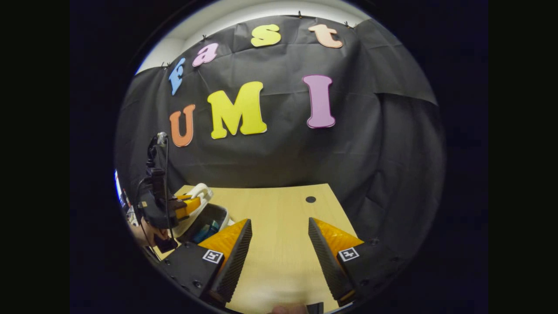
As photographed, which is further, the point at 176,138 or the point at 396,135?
the point at 176,138

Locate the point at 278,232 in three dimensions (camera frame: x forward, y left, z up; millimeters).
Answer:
(473, 8, -324)

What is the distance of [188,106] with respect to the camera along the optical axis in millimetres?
718

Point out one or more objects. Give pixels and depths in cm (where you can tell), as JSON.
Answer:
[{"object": "skin care products", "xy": [209, 229]}, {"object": "wooden counter", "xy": [279, 226], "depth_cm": 50.2}]

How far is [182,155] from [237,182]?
0.483 metres

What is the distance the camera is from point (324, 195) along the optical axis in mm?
703

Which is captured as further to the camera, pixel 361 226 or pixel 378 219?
pixel 361 226

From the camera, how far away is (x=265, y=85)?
641 mm

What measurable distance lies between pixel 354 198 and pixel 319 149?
52.8cm

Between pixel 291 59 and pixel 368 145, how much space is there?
75.2 centimetres

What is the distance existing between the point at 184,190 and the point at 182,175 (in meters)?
0.147

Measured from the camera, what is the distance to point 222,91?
667 mm

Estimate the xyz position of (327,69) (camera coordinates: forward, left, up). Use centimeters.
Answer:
(58.6, -26.4, 57.2)

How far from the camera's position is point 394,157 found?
2.164 feet

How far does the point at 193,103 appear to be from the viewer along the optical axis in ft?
2.345

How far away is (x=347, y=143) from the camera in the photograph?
29.10 inches

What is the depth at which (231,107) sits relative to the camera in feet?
2.272
